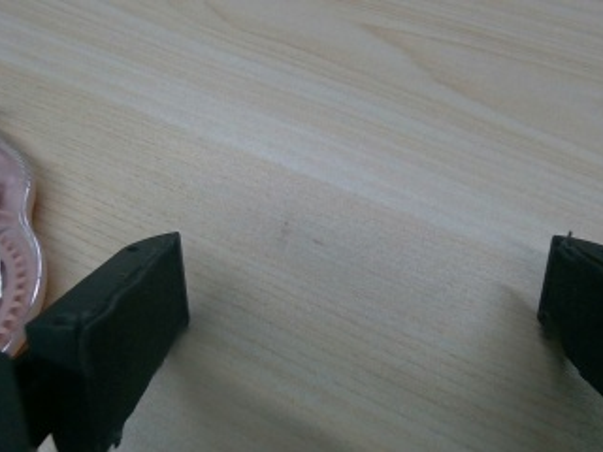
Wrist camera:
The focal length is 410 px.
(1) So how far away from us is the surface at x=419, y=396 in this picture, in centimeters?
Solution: 9.0
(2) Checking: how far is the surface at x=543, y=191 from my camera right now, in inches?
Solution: 4.4
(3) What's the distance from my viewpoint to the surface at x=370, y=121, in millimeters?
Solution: 128
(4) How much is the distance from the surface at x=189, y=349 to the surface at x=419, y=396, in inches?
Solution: 2.1
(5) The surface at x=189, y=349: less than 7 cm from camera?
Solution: nope
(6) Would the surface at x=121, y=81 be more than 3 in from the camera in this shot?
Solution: yep
